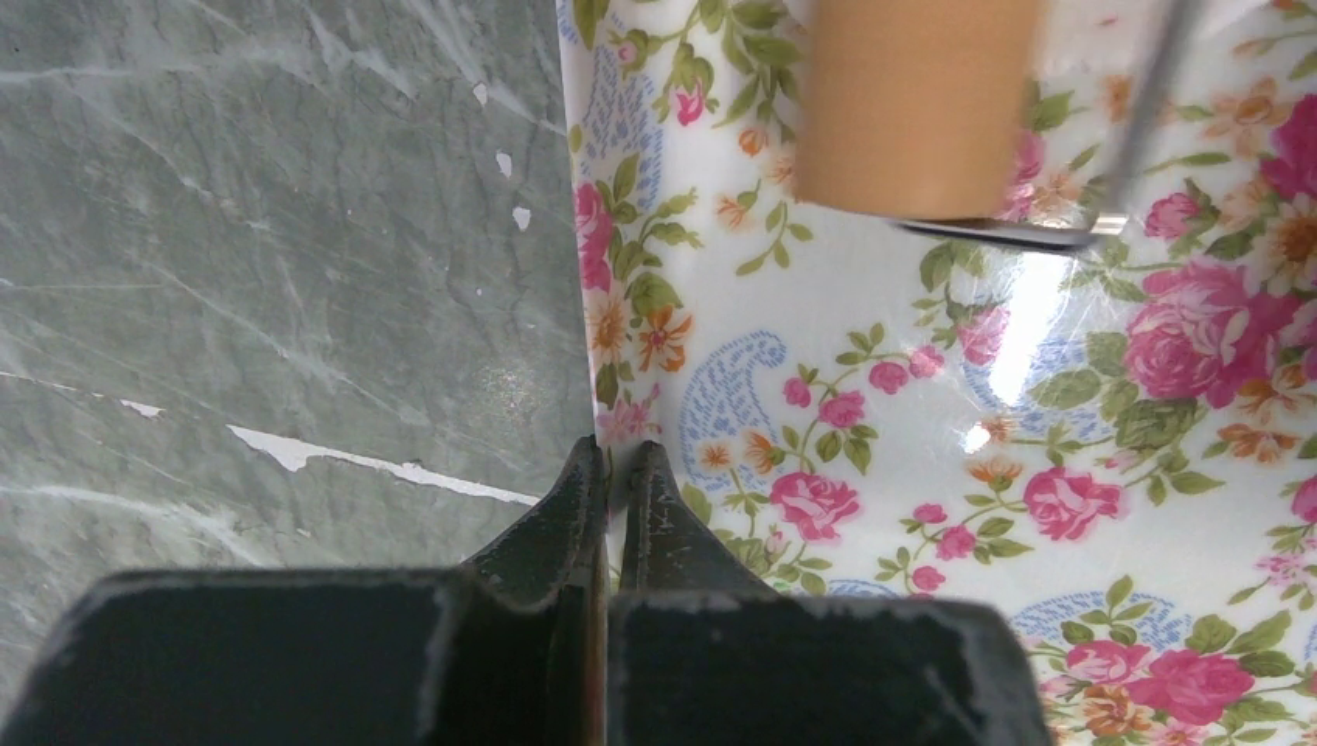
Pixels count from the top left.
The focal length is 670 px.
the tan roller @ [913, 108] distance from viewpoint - 10 cm
